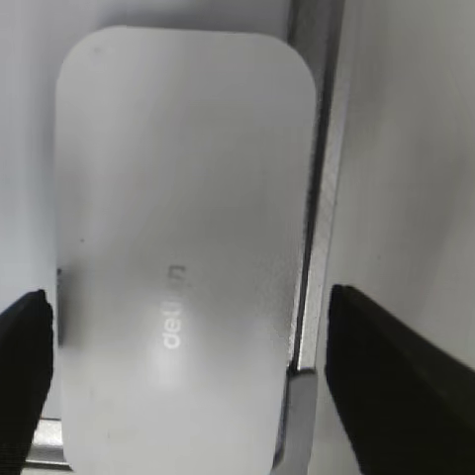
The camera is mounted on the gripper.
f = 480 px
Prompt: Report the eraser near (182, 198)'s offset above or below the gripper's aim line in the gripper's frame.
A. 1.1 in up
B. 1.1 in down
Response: A

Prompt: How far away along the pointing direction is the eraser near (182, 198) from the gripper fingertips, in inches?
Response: 0.4 in.

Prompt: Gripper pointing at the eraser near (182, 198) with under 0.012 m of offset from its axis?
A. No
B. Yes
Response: A

